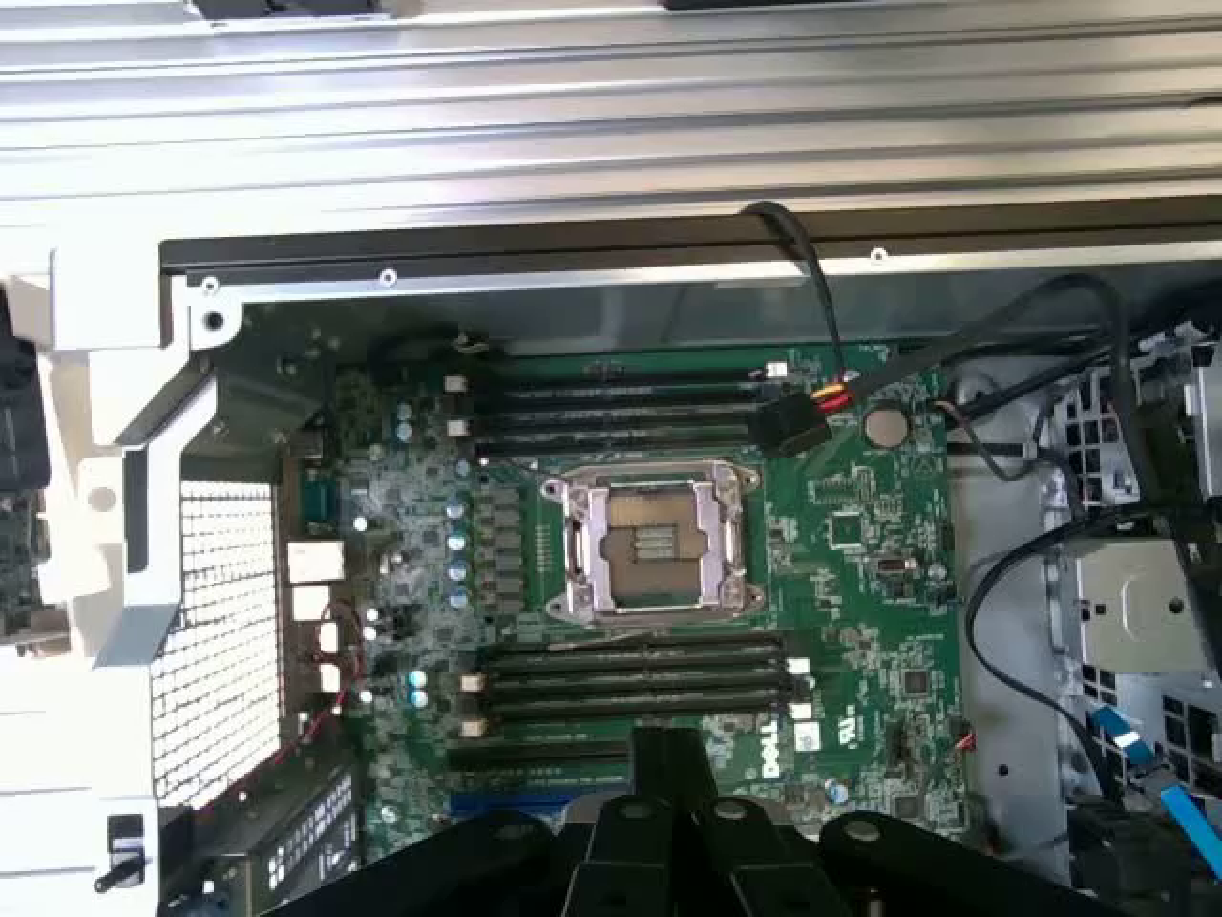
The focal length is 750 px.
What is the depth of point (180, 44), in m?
0.385
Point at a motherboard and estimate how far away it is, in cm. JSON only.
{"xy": [583, 558], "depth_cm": 35.4}
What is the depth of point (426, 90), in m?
0.385
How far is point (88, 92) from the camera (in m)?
0.384
